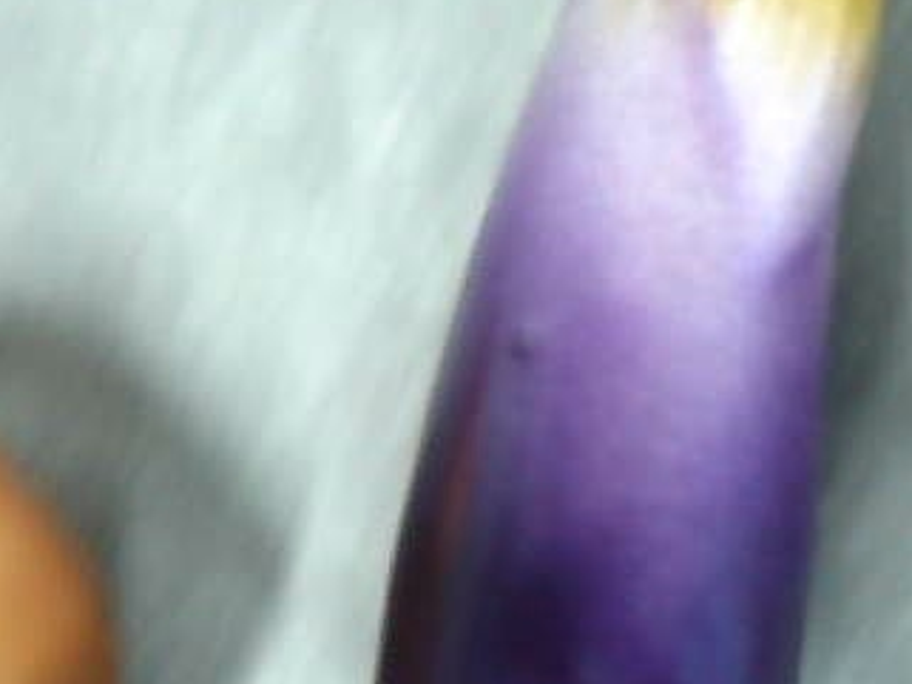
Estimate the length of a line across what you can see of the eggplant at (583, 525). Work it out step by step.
True size ≈ 3.1 cm
Opposite edges: (407, 510), (812, 545)
Size in the image = √((812 - 407)² + (545 - 510)²) = 407 px
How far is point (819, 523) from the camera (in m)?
0.12
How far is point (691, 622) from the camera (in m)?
0.09
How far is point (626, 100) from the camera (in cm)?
9.2
